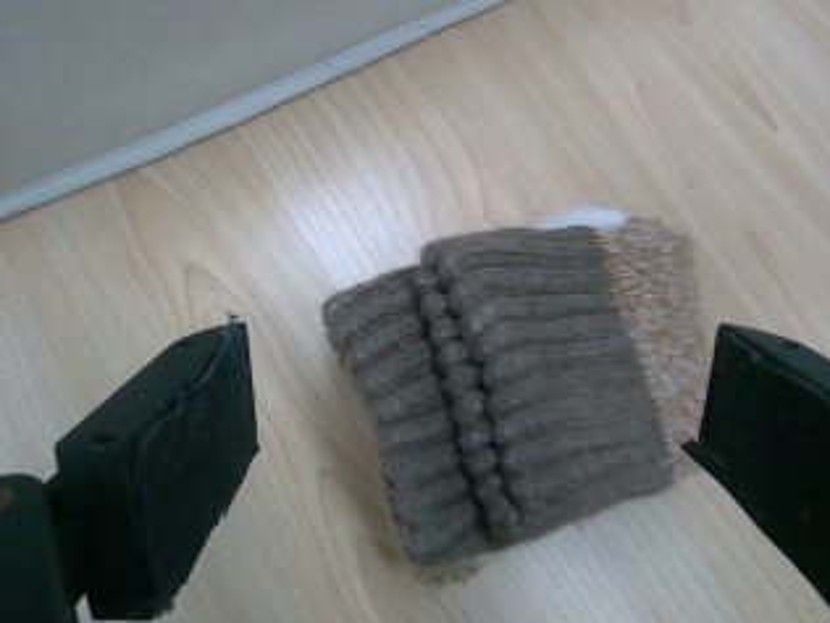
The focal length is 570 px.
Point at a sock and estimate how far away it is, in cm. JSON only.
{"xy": [518, 395], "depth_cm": 14.7}
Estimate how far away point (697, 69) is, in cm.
29.2
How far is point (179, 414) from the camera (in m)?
0.071
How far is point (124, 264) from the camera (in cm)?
22.6
